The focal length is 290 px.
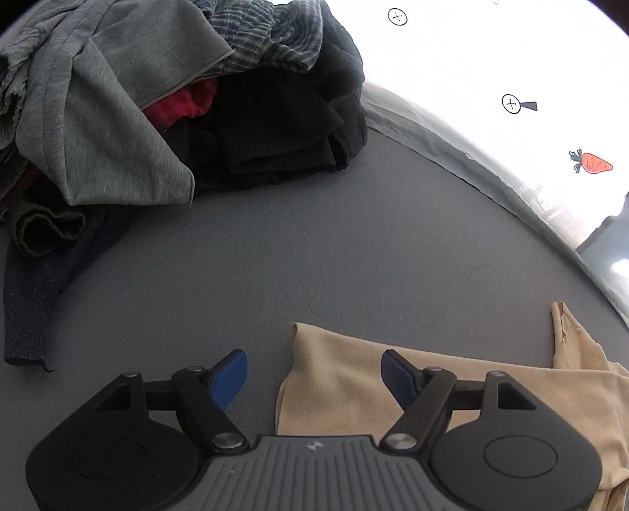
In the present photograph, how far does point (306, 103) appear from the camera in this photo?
225mm

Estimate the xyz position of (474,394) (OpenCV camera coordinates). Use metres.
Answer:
(0.055, 0.036, 0.085)

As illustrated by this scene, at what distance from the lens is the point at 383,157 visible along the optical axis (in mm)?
334

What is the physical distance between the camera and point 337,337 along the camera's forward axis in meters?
0.18

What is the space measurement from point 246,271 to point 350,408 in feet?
0.39

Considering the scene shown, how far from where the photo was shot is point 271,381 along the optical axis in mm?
171

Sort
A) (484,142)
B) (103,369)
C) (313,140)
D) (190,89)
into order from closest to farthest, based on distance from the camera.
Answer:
(103,369)
(190,89)
(313,140)
(484,142)

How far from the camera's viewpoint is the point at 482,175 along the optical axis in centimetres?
34.2

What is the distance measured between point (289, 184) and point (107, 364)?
218mm

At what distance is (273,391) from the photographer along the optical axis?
0.549 ft

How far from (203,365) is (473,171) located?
1.319 feet

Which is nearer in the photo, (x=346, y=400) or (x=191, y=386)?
(x=191, y=386)

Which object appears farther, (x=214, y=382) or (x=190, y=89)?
(x=190, y=89)

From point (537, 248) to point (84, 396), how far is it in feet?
1.64

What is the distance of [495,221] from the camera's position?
1.042ft

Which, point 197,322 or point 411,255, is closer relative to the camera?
point 197,322

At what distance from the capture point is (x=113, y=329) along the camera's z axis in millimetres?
164

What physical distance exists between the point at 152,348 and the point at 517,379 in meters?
0.27

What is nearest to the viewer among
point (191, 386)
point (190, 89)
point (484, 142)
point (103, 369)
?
point (191, 386)

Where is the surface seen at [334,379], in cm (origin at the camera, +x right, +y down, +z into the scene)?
(1.3, 5.5, 17.0)

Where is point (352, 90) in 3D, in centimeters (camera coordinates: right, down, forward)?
(3.7, -18.3, 22.8)

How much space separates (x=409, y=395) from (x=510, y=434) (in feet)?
0.17

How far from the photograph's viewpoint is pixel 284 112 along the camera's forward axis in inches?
8.78
